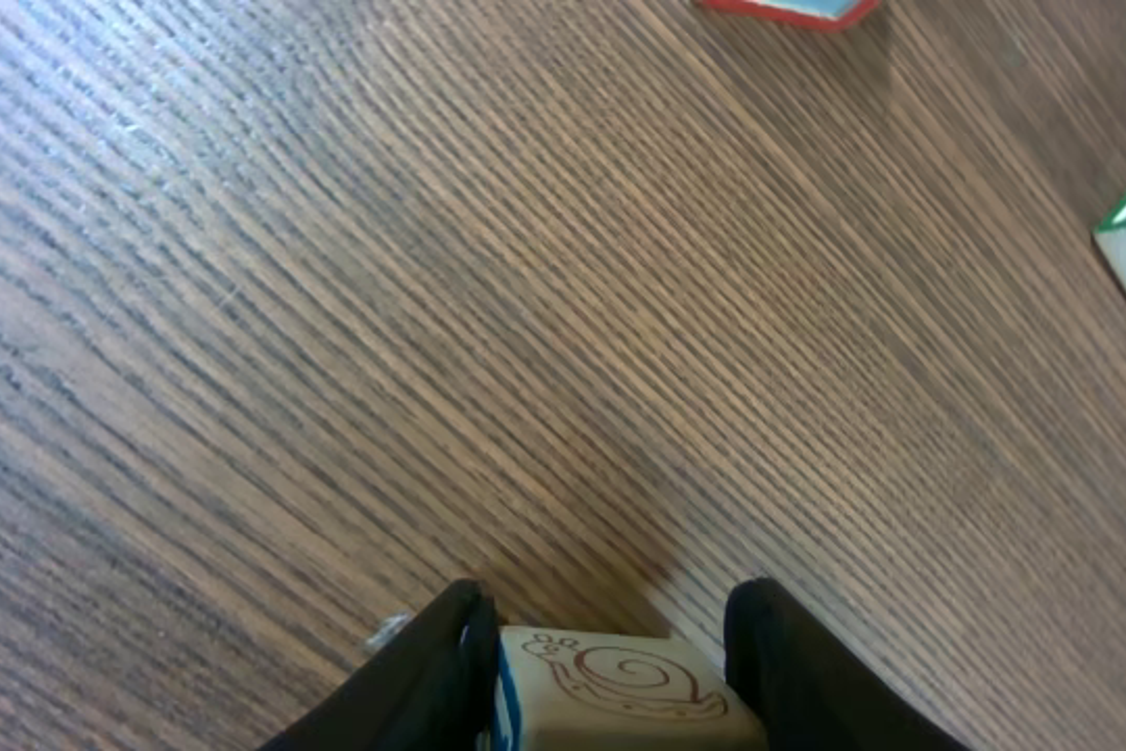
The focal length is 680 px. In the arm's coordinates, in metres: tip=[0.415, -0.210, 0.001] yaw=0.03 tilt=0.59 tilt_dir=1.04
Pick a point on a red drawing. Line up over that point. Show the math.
Red drawing: pixel (626, 681)
Going straight down, the gripper lands at: (590, 594)
Error right in the image ≈ -0.001 m
Error up in the image ≈ -0.006 m
Image right, in the arm's axes = (cos(yaw), sin(yaw)) = (cos(0.03), sin(0.03)) = (1.000, 0.030)
Image up, in the arm's axes = (-sin(yaw), cos(yaw)) = (-0.030, 1.000)
Move = error right × image right + error up × image up = -0.001 × (1.000, 0.030) + (-0.006) × (-0.030, 1.000) = (-0.001, -0.006) m
Target = tip + move = (0.415, -0.210) + (-0.001, -0.006) = (0.414, -0.216) m
Distance to move = √((-0.001)² + (-0.006)²) = 0.006 m
Lined up before moving (within 0.02 m)? 0.006 < 0.02, so yes
